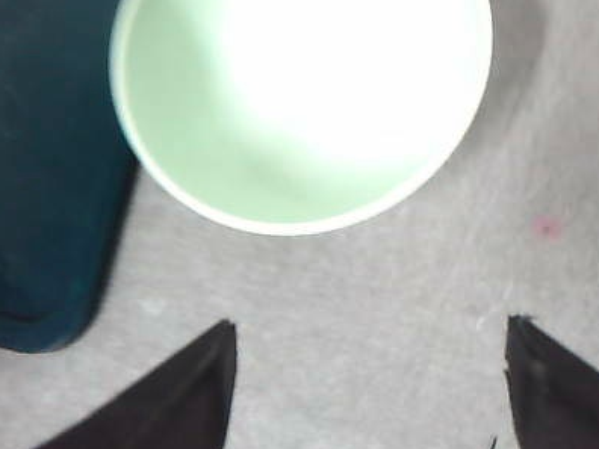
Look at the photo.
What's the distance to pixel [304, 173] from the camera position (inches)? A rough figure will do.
11 in
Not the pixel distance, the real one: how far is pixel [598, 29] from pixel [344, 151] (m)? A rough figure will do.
0.12 m
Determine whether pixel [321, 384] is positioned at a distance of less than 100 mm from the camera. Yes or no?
No
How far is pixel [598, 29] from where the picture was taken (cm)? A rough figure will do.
26 cm
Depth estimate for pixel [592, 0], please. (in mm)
266 mm
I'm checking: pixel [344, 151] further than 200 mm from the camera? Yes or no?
Yes
